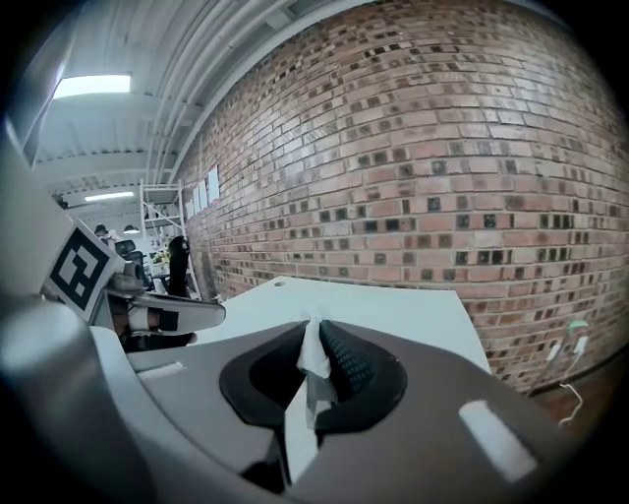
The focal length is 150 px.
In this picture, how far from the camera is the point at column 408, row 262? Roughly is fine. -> 47 cm.
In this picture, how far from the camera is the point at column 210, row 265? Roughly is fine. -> 141 cm.
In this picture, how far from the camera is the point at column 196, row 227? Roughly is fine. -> 152 cm.
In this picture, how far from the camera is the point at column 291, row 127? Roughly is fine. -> 60 cm.
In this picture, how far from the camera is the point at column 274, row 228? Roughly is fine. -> 77 cm.
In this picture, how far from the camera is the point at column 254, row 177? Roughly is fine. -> 79 cm.
